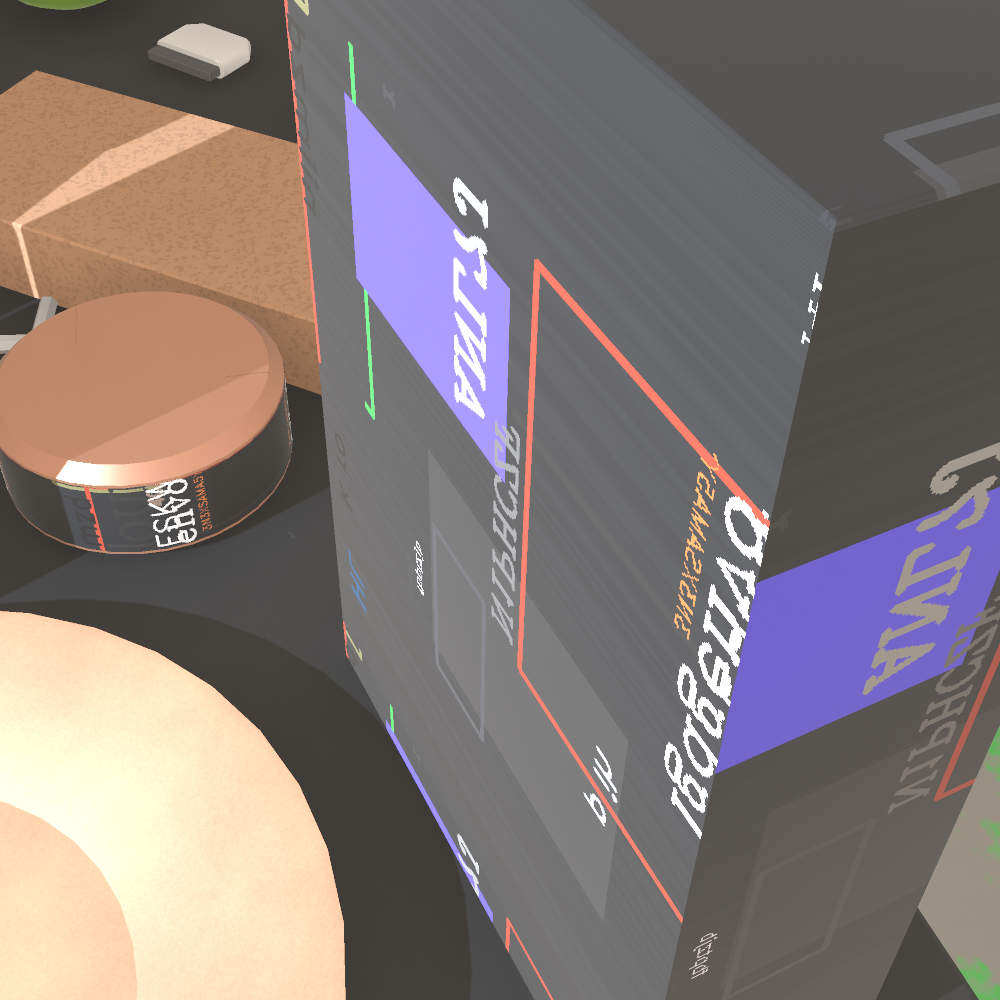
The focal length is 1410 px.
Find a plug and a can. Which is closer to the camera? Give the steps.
Plug: at (202, 51), depth ≈ 59.3 cm
Can: at (143, 422), depth ≈ 39.1 cm
Compare the depths: 39.1 < 59.3
Answer: can
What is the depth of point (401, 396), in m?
0.259
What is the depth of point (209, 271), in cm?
44.8
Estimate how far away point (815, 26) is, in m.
0.152
